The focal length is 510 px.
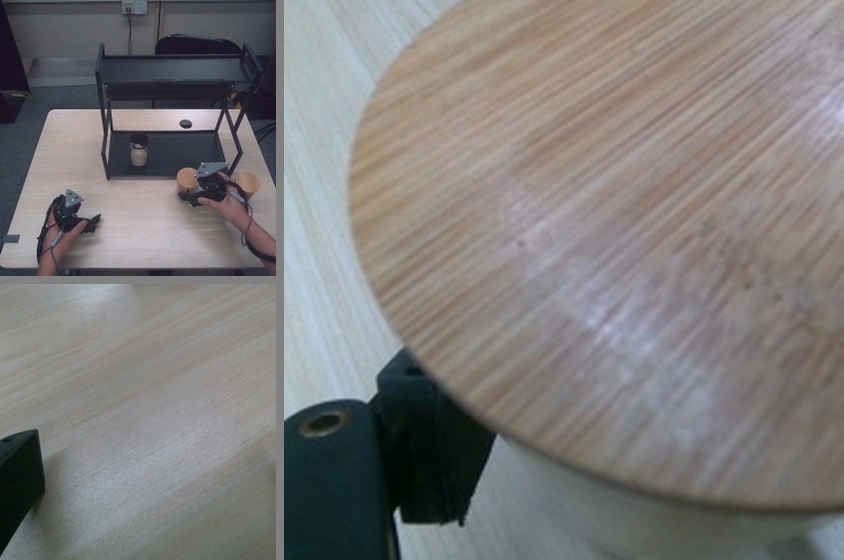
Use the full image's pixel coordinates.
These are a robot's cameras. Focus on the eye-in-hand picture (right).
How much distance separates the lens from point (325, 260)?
0.527ft

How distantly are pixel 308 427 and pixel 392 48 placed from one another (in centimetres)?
17.9

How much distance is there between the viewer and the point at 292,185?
17.8 cm

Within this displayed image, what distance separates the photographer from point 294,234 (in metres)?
0.167

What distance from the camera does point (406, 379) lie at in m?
0.076

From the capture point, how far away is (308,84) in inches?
8.02

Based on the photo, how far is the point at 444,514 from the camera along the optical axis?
3.15 inches

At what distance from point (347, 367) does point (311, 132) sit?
94 millimetres

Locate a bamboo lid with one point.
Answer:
[744, 246]

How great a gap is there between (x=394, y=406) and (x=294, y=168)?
13.4 centimetres

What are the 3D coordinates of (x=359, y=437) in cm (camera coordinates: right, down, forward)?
(-2.6, 2.1, 7.1)

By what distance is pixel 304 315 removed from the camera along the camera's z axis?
0.152 metres

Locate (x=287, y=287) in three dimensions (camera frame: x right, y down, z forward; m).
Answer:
(-0.079, 0.002, 0.157)

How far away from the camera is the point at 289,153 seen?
7.29 inches
